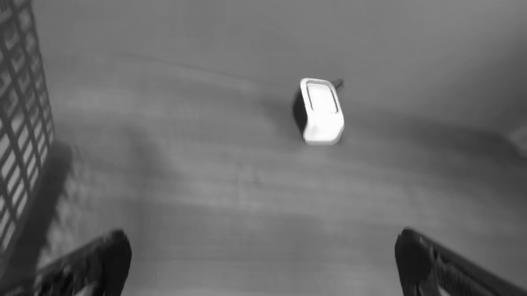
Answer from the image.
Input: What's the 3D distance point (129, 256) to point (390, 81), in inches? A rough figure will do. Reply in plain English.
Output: I get 31 inches.
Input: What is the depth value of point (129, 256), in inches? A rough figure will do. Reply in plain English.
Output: Its depth is about 4 inches.
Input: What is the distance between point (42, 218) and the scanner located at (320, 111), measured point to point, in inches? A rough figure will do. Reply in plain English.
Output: Somewhere around 19 inches.
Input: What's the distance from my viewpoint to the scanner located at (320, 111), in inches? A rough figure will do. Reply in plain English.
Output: It's roughly 22 inches from the lens.
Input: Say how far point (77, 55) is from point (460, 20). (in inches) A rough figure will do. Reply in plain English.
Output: Close to 34 inches.
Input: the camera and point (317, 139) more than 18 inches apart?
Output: Yes.
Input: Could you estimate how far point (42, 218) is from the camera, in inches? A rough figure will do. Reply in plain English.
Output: Looks like 13 inches.
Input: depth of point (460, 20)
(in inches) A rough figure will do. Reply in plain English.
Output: Looks like 24 inches.
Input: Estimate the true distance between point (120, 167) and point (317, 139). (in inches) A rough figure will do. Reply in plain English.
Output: My estimate is 15 inches.
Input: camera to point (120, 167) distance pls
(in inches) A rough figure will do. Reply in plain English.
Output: About 16 inches.
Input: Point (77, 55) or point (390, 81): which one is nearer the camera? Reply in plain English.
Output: The closer one is point (77, 55).
